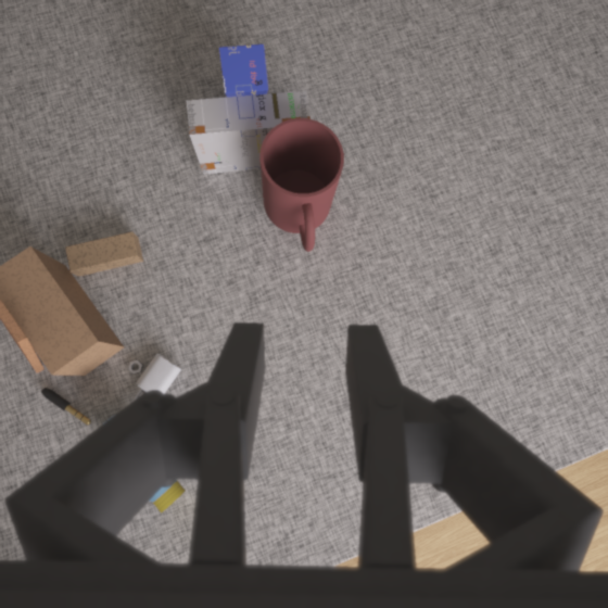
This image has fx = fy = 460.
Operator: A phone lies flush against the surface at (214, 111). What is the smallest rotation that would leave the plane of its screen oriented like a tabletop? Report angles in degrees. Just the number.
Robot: 0
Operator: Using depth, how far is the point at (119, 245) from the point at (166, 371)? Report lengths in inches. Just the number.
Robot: 5.7
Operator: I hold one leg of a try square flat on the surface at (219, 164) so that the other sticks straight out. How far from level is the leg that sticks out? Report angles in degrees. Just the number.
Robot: 0
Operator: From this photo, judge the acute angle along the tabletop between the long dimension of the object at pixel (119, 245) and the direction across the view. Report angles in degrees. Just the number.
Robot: 15
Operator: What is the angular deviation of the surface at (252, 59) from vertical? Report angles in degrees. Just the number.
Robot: 63
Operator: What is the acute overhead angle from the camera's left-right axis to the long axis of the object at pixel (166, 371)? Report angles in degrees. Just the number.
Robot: 57
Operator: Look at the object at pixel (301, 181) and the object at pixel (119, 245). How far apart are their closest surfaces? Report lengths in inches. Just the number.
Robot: 5.8
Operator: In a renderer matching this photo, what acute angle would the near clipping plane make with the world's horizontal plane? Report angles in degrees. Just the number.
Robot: 10
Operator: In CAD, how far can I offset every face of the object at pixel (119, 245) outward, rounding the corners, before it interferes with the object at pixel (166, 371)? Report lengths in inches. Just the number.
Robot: 4.2
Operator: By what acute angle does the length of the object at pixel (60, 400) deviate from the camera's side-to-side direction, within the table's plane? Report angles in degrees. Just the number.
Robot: 34
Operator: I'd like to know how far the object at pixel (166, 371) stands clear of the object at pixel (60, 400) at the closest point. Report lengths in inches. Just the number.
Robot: 1.8
